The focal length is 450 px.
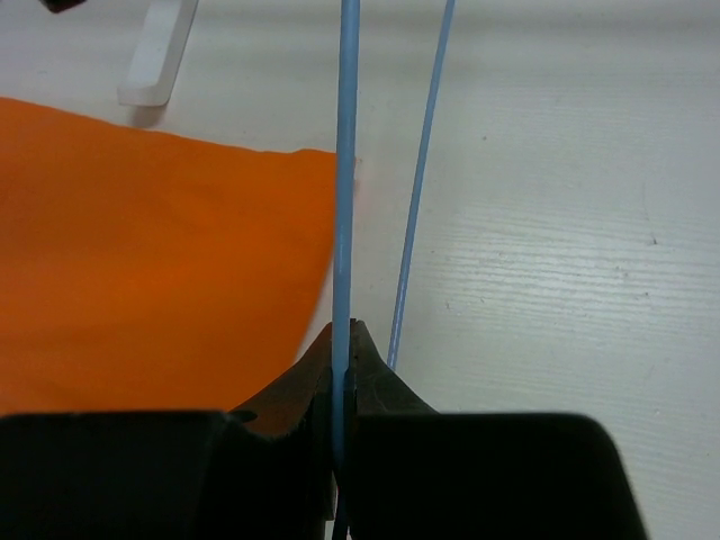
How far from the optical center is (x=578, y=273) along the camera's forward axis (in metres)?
0.263

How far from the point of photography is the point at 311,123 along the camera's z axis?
1.098 feet

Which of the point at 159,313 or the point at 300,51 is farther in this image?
the point at 300,51

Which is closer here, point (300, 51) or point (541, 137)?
point (541, 137)

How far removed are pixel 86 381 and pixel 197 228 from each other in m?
0.125

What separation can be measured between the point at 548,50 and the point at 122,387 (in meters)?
0.368

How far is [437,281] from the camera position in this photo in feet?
0.920

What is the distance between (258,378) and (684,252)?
0.262m

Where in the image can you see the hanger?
(347, 169)

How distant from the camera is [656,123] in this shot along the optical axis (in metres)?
0.278

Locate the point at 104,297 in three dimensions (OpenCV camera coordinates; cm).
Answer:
(-18.1, 1.7, 30.9)

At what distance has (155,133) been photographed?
0.342m

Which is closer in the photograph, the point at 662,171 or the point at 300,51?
the point at 662,171

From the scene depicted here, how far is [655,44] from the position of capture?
293 mm

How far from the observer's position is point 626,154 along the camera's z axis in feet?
0.908

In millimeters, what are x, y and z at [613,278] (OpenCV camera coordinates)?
(147, 3, 259)

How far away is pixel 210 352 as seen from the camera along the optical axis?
279mm

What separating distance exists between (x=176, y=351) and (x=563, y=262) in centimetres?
24.7
